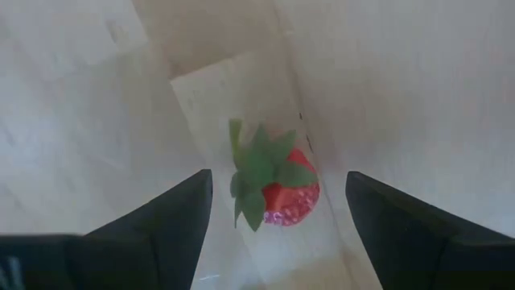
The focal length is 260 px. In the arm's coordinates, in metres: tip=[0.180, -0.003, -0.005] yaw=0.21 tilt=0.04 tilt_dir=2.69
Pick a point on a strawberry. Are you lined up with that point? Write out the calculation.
Strawberry: pixel (277, 185)
Where the gripper would land: (281, 190)
Error right in the picture ≈ -0.003 m
Error up in the picture ≈ 0.011 m
Picture right, in the arm's axes = (cos(yaw), sin(yaw)) = (cos(0.21), sin(0.21)) = (0.978, 0.208)
Picture up, in the arm's axes = (-sin(yaw), cos(yaw)) = (-0.208, 0.978)
Move = error right · picture right + error up · picture up = -0.003 · (0.978, 0.208) + 0.011 · (-0.208, 0.978) = (-0.005, 0.010) m
Target = tip + move = (0.180, -0.003) + (-0.005, 0.010) = (0.175, 0.007) m
Length of the move = √((-0.005)² + 0.010²) = 0.011 m
Lined up (within 0.02 m)? 0.011 < 0.02, so yes
